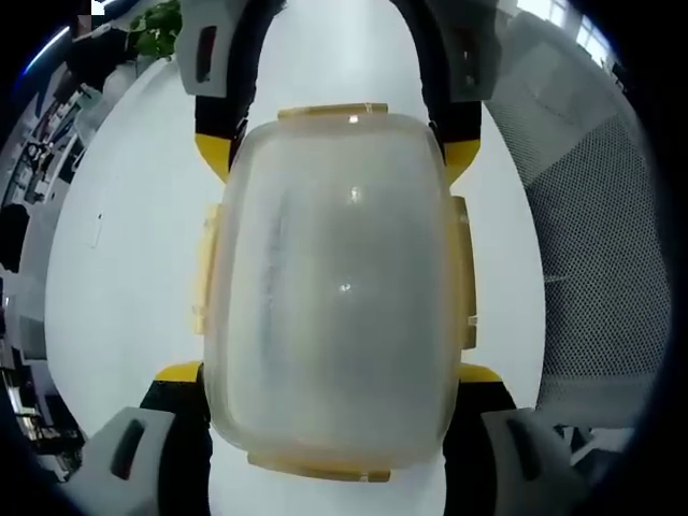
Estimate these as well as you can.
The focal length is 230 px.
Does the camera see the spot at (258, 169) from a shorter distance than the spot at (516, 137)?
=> Yes.
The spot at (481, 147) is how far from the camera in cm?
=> 17.2
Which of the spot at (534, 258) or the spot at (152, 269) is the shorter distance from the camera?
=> spot at (534, 258)
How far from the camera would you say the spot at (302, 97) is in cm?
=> 20.9
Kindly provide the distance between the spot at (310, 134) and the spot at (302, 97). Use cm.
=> 14.4
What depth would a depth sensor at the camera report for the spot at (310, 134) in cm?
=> 12.0
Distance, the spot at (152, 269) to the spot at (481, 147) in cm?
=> 35.7
